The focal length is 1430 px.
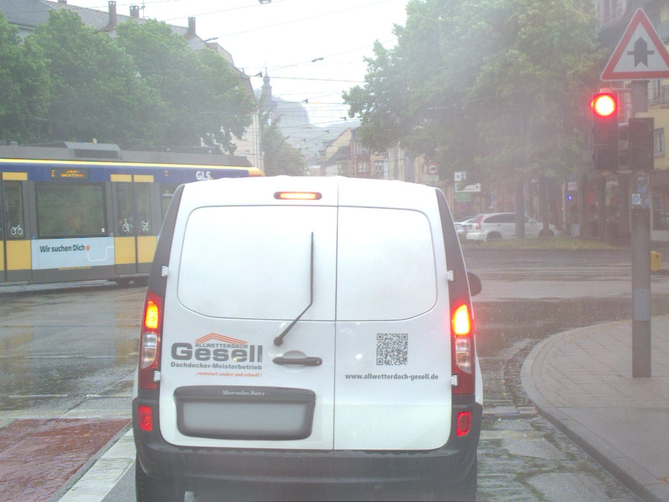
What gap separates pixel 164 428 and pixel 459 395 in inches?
55.7

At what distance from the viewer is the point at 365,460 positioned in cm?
683

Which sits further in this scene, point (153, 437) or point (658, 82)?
point (658, 82)

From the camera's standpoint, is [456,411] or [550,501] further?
[550,501]

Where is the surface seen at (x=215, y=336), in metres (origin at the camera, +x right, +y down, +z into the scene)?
(-0.57, 0.41, 6.88)

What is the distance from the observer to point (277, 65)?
22.6 ft

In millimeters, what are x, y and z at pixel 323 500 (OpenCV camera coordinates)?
(-51, 1173, 6795)

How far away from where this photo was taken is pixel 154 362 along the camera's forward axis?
683cm

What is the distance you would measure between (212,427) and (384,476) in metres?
0.86

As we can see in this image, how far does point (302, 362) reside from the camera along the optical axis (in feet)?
22.6

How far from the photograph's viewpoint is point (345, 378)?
6831 millimetres

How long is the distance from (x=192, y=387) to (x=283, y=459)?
0.56 meters

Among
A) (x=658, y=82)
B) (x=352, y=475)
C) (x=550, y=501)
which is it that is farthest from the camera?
(x=658, y=82)

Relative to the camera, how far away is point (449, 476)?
22.4 ft

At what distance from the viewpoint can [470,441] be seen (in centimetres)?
682

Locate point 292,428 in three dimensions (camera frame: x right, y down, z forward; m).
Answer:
(-0.20, 0.84, 6.87)

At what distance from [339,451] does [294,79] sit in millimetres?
1778

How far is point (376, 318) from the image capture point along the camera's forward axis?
22.5 feet

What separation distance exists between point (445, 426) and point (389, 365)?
39 cm

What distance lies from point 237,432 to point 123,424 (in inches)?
21.8

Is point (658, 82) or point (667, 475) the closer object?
point (667, 475)

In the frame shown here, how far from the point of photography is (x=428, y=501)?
6.97 meters

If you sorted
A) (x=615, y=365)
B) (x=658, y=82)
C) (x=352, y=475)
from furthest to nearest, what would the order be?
(x=615, y=365) → (x=658, y=82) → (x=352, y=475)
